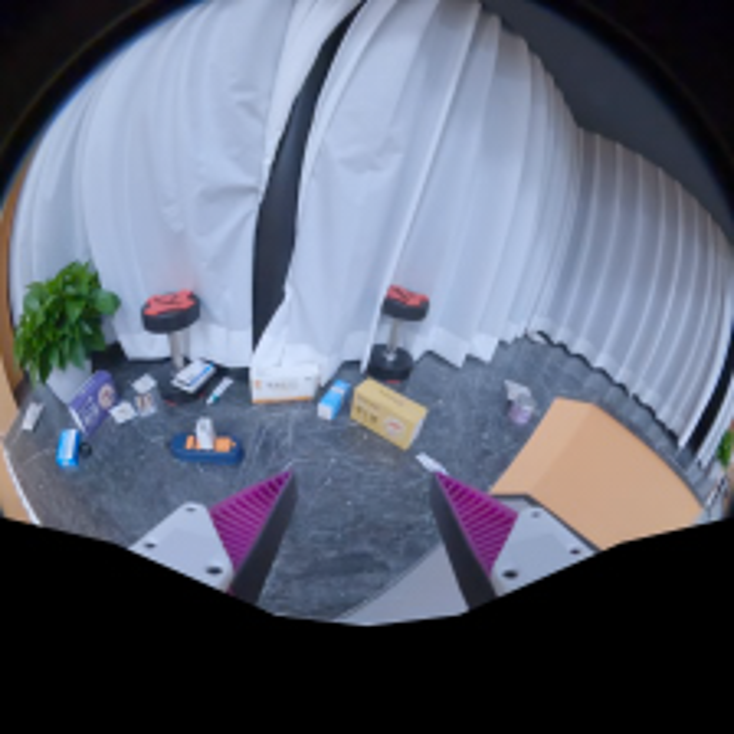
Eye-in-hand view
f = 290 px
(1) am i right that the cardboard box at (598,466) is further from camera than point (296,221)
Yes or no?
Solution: Yes.
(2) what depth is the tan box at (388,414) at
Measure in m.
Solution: 0.665 m.
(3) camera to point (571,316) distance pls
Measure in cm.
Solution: 144.9 cm.
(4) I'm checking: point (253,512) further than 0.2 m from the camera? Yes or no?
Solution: No.
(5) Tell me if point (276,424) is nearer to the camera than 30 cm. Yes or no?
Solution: No.
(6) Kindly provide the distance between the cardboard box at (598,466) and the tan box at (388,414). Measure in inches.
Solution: 55.3 in.
